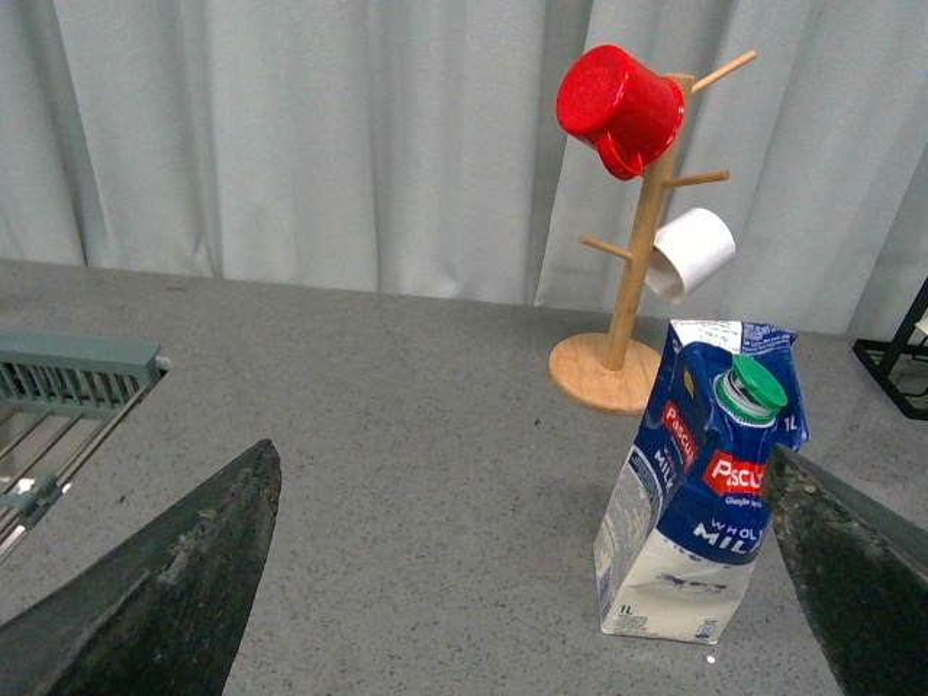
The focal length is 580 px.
Reading the photo row by row from the top, which of the red mug at (615, 106) or the milk at (702, 485) would you reach first? Answer in JSON.
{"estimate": "the red mug"}
Compared with the milk at (702, 485), does the red mug at (615, 106) have more room between it and the photo's bottom edge? Answer in JSON.
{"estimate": "yes"}
If this image were displayed mirrored, would the milk at (702, 485) show up on the right or left half? Answer in JSON.
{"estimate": "left"}
If the two objects were slid sideways until they lined up along the camera's line of sight, which would be blocked from view, the milk at (702, 485) or the red mug at (615, 106)? Answer in JSON.
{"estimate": "the red mug"}
